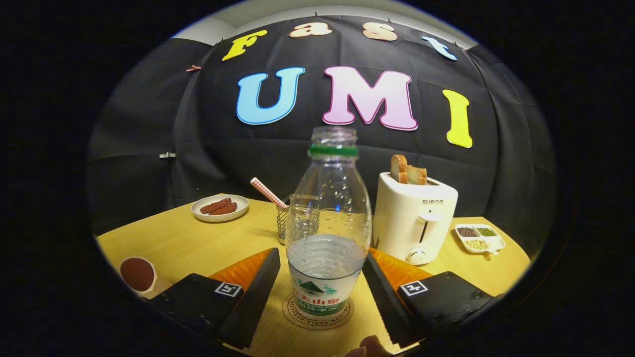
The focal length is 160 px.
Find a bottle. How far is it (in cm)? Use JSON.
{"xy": [327, 233], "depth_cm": 9.4}
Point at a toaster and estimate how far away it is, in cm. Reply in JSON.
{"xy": [414, 218], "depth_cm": 20.7}
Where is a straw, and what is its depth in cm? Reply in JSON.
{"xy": [268, 193], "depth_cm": 28.2}
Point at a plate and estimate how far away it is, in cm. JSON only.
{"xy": [207, 216], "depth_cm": 37.2}
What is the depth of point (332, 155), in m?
0.095
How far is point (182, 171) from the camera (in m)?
0.735
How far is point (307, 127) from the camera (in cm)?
56.3
